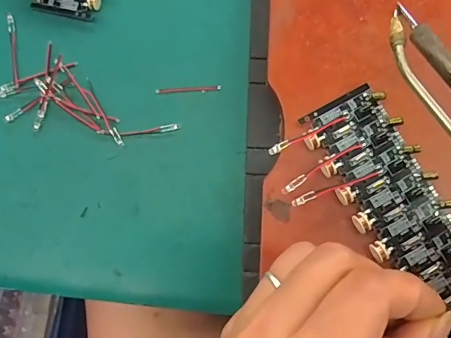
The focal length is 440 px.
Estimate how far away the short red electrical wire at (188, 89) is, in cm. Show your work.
Edges: (155, 92), (221, 88)
Actual span ~ 4.1 cm
Span in pixels = sqrt((221 - 155)**2 + (92 - 88)**2) = 66 px
Distance = focal length * actual span / span in pixels = 440 * 4.1 / 66 = 27.3 cm
